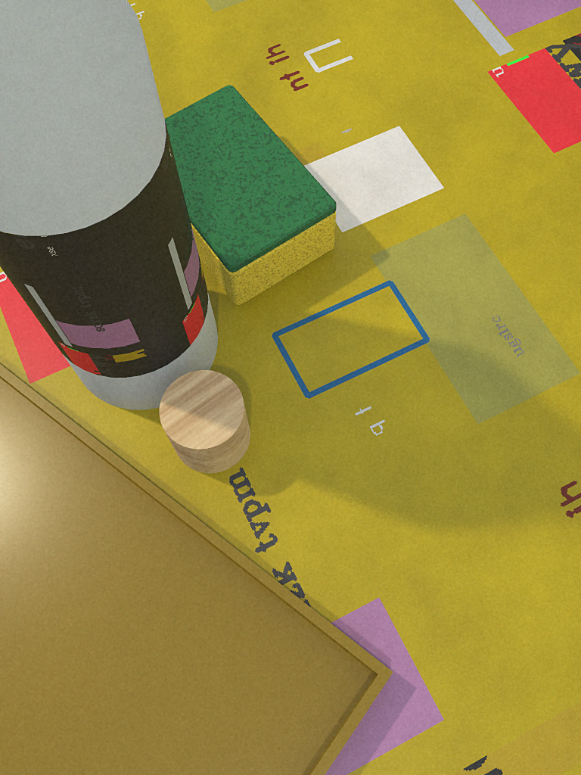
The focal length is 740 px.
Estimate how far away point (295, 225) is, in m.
0.366
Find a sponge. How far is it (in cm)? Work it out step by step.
Location: (247, 195)
Endpoints: (191, 105), (293, 272)
Apparent span = sqrt((293 - 191)^2 + (272 - 105)^2) = 196 px
Actual span ≈ 10.6 cm
Distance from the camera = focal length * actual span / apparent span = 740 * 10.6 / 196 = 40.0 cm
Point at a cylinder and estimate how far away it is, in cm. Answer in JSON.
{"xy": [206, 421], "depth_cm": 33.0}
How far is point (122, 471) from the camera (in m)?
0.345
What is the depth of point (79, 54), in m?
0.194
